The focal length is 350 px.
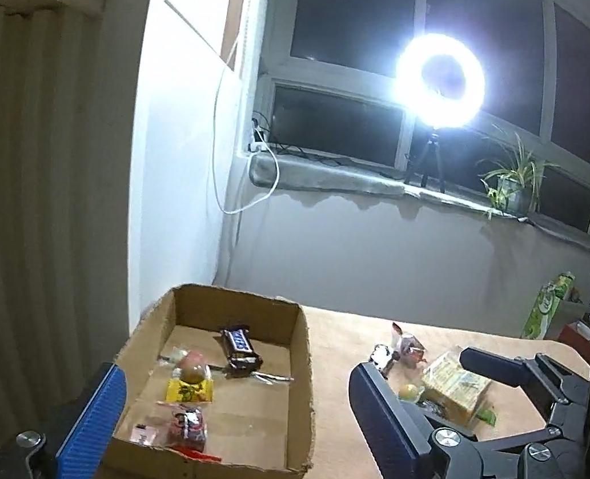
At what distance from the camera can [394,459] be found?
0.250 ft

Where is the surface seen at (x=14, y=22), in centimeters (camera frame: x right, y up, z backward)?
(-23.2, 20.6, -19.1)

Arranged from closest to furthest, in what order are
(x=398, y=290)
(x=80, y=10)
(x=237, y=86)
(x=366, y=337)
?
(x=80, y=10) < (x=366, y=337) < (x=237, y=86) < (x=398, y=290)

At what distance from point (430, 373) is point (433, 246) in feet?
2.149

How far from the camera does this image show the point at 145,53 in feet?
0.758

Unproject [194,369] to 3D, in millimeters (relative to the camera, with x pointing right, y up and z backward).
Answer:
(-102, -134, -334)

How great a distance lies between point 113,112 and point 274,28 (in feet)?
4.975

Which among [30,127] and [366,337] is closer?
[30,127]

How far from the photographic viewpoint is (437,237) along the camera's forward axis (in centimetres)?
96.7

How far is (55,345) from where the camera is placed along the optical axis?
300 mm

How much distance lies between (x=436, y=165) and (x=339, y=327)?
693 mm

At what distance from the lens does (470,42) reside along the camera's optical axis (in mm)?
1473

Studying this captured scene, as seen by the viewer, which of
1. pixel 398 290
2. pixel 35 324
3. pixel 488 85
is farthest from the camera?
pixel 488 85

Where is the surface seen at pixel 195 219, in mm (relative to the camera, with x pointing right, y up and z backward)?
(-166, 35, -571)

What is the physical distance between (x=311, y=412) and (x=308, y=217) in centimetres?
71.7

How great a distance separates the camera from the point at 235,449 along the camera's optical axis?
0.264 m

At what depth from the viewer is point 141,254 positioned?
32.4 cm

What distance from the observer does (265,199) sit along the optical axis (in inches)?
36.53

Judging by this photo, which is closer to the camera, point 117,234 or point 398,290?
point 117,234

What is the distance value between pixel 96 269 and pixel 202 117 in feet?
1.012

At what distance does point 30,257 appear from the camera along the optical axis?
0.893ft

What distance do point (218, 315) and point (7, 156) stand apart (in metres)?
0.312

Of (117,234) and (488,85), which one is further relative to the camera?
(488,85)
